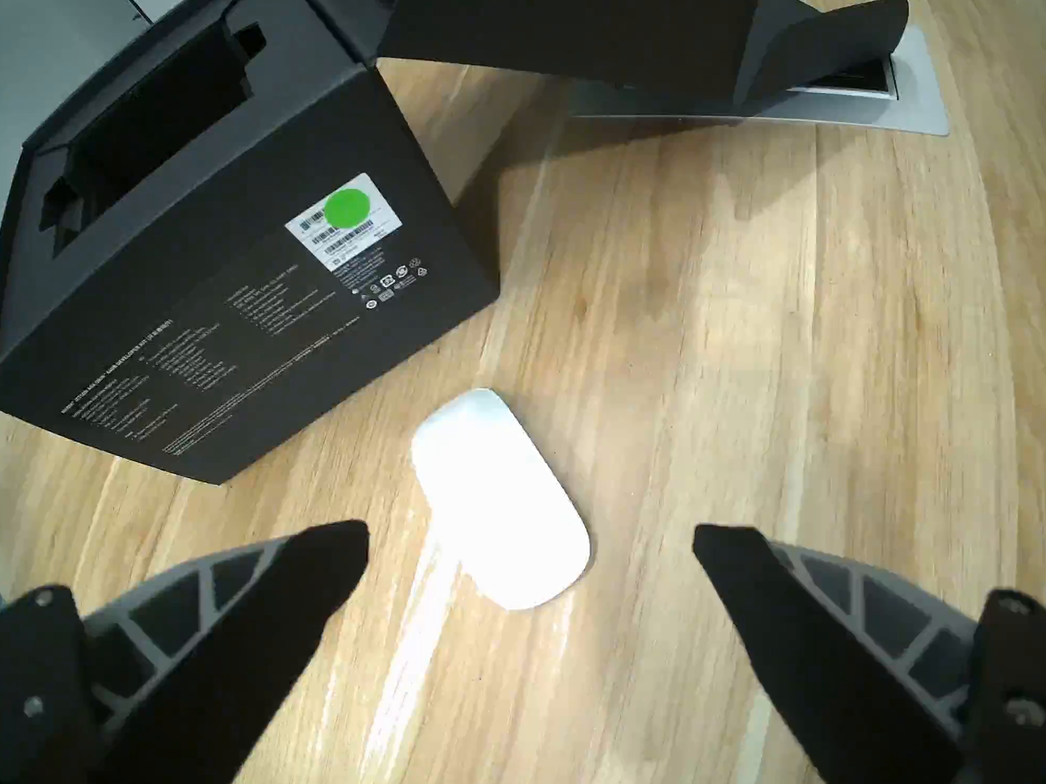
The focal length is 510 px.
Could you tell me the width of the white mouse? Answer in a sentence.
The white mouse is roughly 6.5 cm across.
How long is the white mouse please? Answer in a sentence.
Judging from the image, the white mouse is about 11.1 cm long.
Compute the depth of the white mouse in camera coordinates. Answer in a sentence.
The depth of the white mouse is 24.7 cm.
